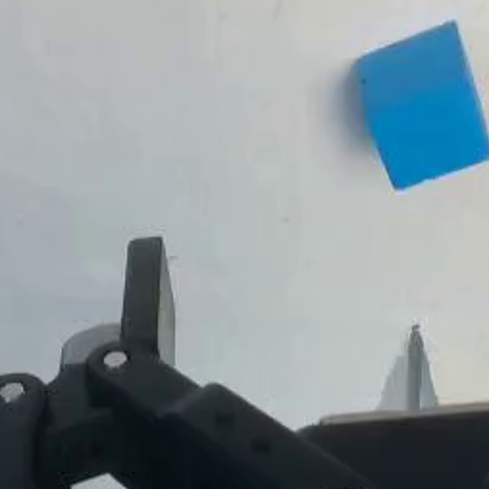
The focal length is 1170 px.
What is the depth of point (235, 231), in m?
0.659
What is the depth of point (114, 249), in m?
0.668
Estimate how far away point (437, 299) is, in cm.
69.1
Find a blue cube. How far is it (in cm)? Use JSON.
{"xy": [424, 106], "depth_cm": 53.9}
